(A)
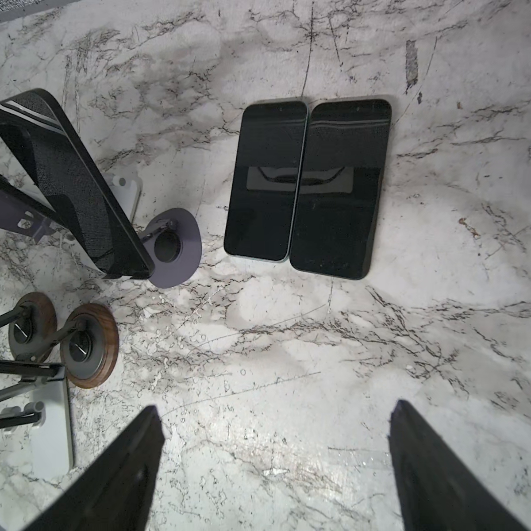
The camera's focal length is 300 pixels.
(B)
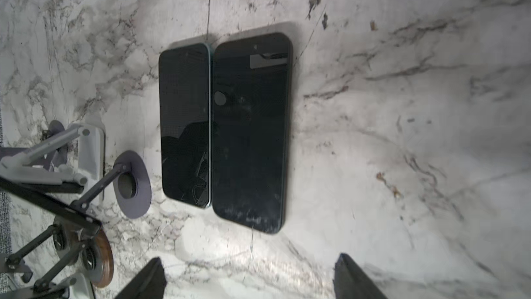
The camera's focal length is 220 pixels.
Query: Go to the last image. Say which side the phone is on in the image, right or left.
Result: left
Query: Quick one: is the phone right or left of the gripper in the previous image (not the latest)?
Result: right
